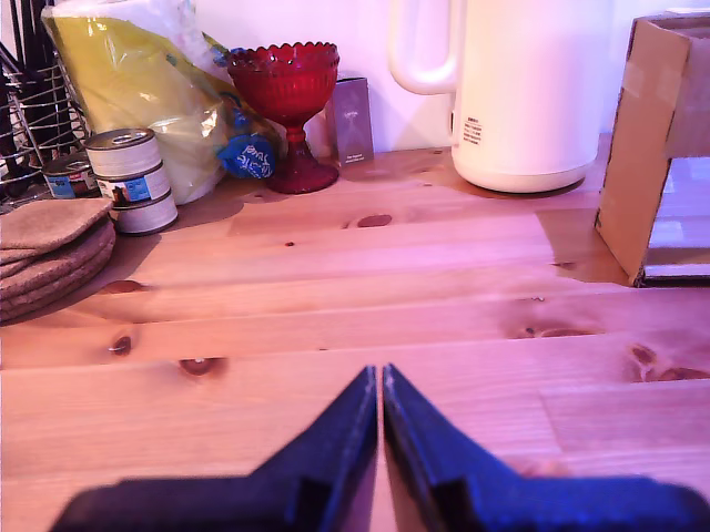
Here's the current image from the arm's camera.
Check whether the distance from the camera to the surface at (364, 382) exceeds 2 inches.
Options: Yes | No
Yes
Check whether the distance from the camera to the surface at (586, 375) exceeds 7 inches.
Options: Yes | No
Yes
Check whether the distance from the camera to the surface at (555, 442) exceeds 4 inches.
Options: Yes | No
Yes
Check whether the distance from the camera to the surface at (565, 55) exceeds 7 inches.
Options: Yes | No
Yes
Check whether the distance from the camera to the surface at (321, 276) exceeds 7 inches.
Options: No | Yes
Yes
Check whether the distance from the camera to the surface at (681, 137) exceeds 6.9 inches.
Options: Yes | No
Yes
